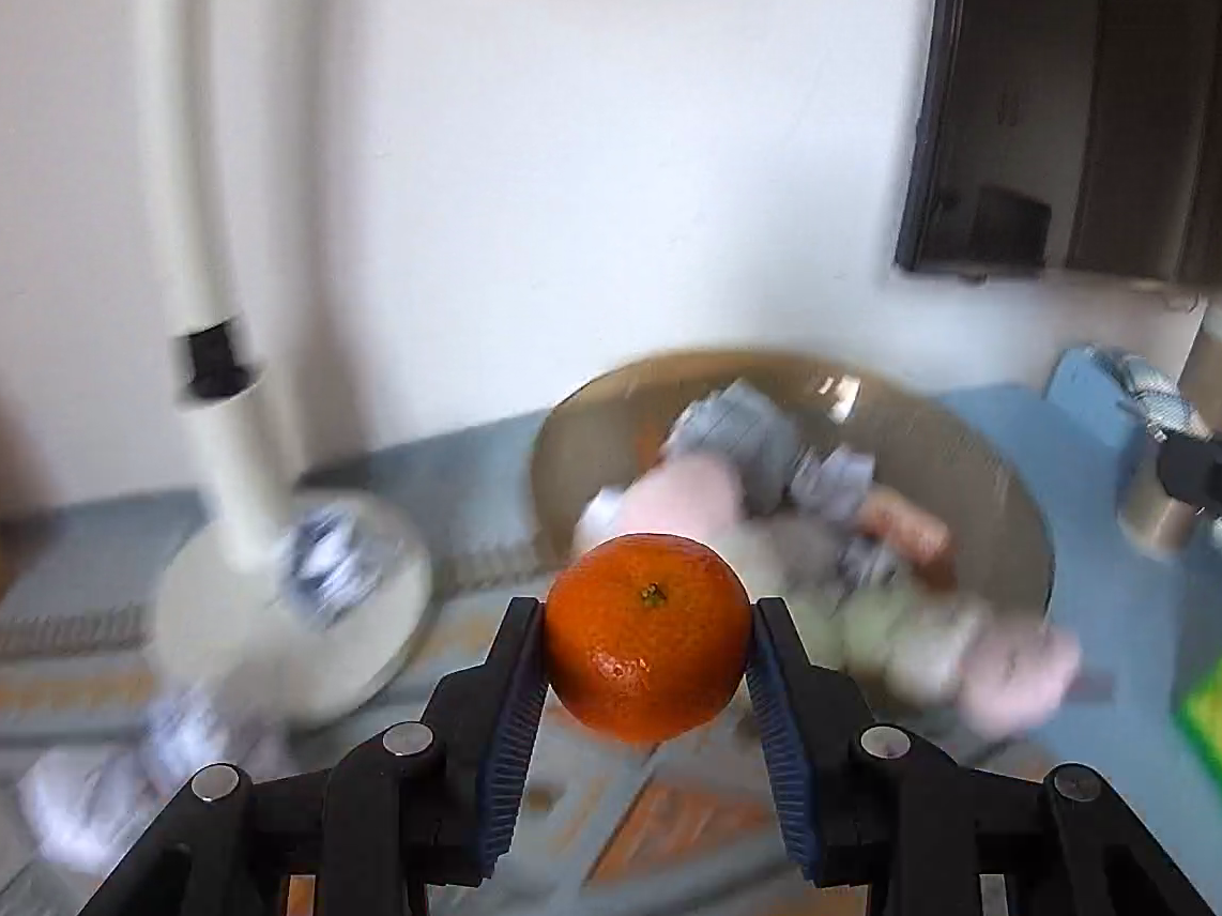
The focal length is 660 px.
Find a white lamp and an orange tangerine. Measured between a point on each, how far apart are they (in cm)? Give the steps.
White lamp: pixel (222, 417), depth ≈ 25.4 cm
Orange tangerine: pixel (645, 638), depth ≈ 10.7 cm
Difference in the image plane ≈ 19.6 cm
Depth difference = 25.4 - 10.7 = 14.7 cm
Straight-line distance = √(difference in the image plane² + depth difference²) = √(19.6² + 14.7²) = 24.5 cm
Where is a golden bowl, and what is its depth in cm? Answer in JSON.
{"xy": [1002, 470], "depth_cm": 33.9}
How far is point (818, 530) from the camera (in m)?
0.340
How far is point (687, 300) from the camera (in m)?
0.415
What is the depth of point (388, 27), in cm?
26.0
